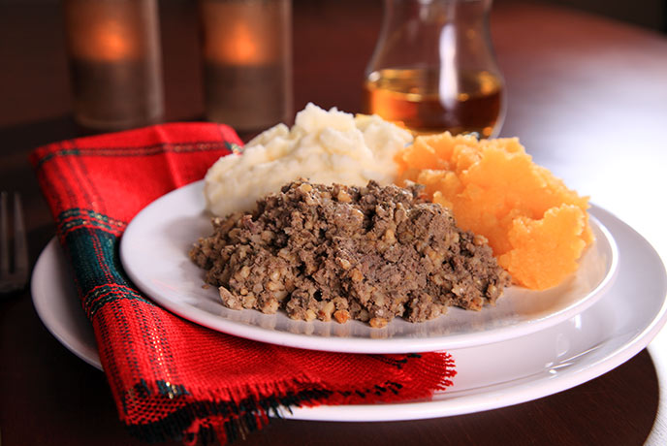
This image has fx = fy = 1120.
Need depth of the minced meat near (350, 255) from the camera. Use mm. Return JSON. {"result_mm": 417}
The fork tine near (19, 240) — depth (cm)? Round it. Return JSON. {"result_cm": 51}
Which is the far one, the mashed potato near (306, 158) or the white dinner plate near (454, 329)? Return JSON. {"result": "mashed potato"}
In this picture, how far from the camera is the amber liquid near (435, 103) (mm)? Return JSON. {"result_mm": 614}
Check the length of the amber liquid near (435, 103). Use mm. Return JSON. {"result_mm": 77}
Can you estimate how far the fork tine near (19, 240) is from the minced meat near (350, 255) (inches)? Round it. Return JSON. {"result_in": 7}
